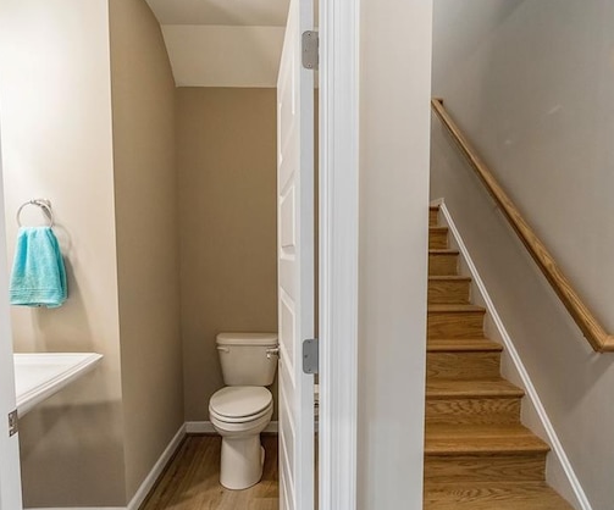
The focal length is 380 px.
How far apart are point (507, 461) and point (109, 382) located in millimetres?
1897

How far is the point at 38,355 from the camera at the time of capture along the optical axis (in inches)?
66.4

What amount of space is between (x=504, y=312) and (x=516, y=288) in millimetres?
187

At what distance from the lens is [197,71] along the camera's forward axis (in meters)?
2.53

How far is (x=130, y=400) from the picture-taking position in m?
1.82

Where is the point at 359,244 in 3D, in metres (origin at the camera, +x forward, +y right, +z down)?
(0.92, 0.13, -0.02)

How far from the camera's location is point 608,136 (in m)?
1.55

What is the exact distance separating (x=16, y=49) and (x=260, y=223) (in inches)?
58.4

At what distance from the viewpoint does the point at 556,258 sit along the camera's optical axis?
71.7 inches

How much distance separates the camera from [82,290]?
1745 millimetres

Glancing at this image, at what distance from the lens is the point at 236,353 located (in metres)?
2.47

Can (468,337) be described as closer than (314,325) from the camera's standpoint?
No

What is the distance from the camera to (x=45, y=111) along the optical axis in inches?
68.3

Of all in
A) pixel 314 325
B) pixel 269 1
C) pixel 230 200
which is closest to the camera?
pixel 314 325

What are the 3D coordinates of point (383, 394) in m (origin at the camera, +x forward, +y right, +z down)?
(0.93, 0.19, 0.35)

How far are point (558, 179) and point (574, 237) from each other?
304 mm

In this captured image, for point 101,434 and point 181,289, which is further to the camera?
point 181,289

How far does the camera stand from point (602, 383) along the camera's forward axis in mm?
1510

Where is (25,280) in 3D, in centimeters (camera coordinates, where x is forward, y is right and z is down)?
(164, -120, 11)

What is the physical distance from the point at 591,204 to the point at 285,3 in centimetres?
183

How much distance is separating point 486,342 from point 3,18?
2.87 meters

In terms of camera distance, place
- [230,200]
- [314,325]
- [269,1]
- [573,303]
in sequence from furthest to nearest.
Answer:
[230,200]
[269,1]
[573,303]
[314,325]

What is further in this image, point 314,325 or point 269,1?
point 269,1
